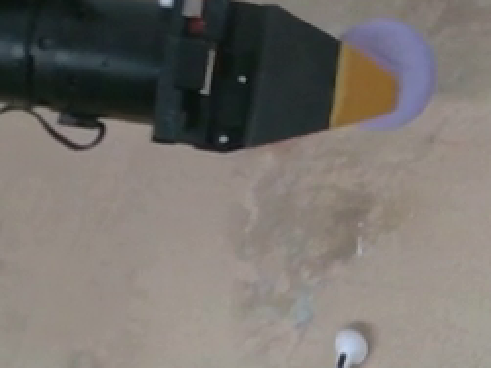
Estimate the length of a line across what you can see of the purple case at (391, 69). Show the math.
Real size ~ 4.9 cm
Endpoints: (383, 17), (401, 125)
Size in pixels = sqrt((401 - 383)**2 + (125 - 17)**2) = 109 px
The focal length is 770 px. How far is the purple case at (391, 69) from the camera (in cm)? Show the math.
Depth = focal length * real size / size in pixels = 770 * 4.9 / 109 = 34.6 cm
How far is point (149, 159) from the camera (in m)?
0.501
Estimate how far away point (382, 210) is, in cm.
38.0
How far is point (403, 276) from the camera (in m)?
0.356
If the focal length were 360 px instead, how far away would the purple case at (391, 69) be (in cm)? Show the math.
Depth = focal length * real size / size in pixels = 360 * 4.9 / 109 = 16.2 cm
